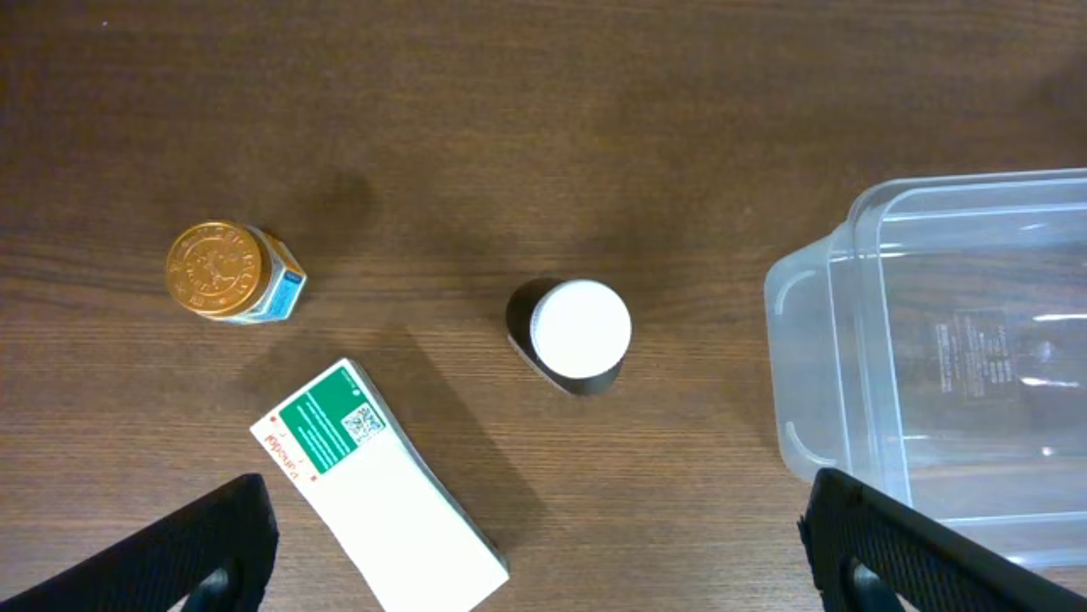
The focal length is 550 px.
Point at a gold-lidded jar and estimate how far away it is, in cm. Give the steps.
Pixel: (235, 277)
Endpoints: (218, 321), (249, 227)
Apparent size = sqrt((249 - 218)^2 + (321 - 227)^2) = 99 px
Physical size: about 4.0 cm
Depth = focal length * physical size / apparent size = 550 * 4.0 / 99 = 22.2 cm
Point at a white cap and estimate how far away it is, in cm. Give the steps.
Pixel: (580, 315)
Endpoints: (530, 329), (630, 329)
Apparent size = 630 - 530 = 100 px
Physical size: about 3.0 cm
Depth = focal length * physical size / apparent size = 550 * 3.0 / 100 = 16.5 cm
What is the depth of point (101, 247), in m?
0.270
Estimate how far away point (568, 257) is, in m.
0.282
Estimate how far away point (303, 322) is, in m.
0.271
